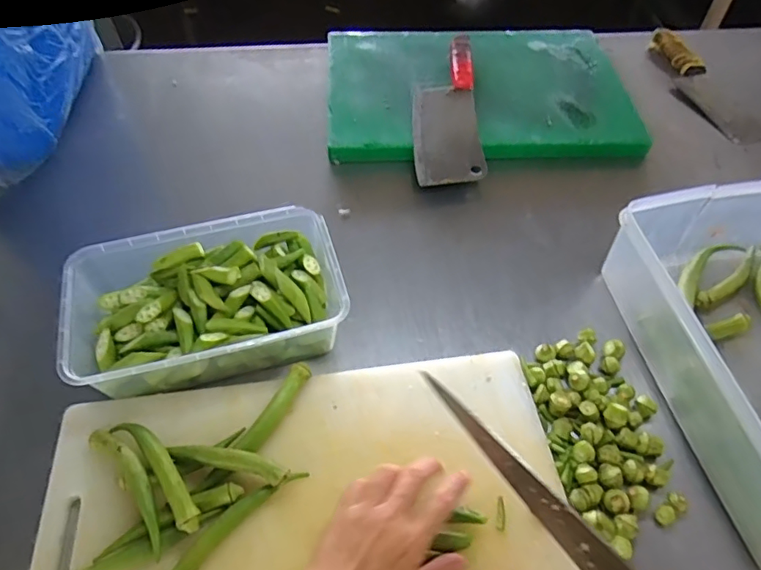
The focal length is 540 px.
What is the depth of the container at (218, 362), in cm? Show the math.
Opposite edges: (57, 337), (345, 279)
True size ~ 29.0 cm
Size in pixels = sqrt((345 - 57)**2 + (337 - 279)**2) = 294 px
Depth = focal length * true size / size in pixels = 540 * 29.0 / 294 = 53.3 cm
